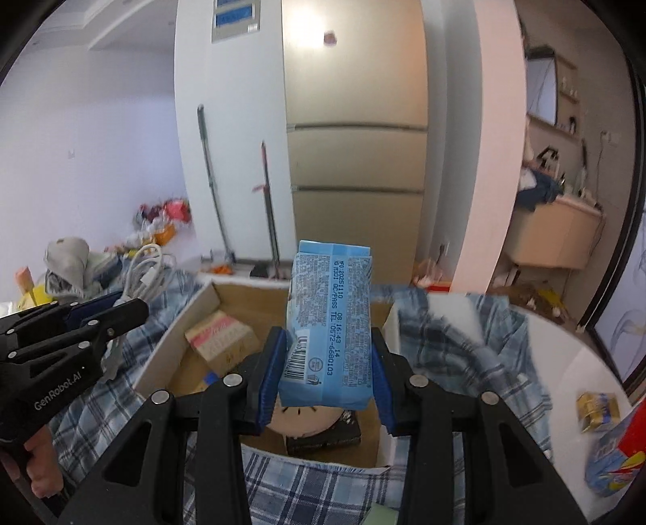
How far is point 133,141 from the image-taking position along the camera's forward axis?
1934 mm

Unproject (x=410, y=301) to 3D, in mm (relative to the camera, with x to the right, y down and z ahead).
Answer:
(127, 45, 340)

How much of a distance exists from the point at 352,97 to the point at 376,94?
87mm

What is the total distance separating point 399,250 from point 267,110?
1072 millimetres

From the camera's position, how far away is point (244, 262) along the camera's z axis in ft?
5.97

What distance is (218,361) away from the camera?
204 millimetres

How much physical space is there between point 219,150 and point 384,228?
1152 millimetres

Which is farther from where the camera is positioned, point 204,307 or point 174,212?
point 174,212

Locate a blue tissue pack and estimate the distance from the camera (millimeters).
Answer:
[329, 319], 108 millimeters

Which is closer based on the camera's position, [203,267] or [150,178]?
[203,267]

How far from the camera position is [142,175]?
7.293ft

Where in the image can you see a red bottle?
[634, 435]

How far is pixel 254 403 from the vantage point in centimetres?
6.6

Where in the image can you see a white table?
(573, 355)

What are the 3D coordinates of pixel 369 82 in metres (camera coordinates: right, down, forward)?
(0.164, -0.653, 0.672)

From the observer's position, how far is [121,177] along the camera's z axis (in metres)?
1.93

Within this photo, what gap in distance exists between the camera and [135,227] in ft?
7.43

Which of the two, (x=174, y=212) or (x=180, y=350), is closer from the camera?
(x=180, y=350)

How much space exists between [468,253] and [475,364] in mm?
1044

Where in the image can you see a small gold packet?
[597,407]

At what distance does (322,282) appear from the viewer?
0.12 m
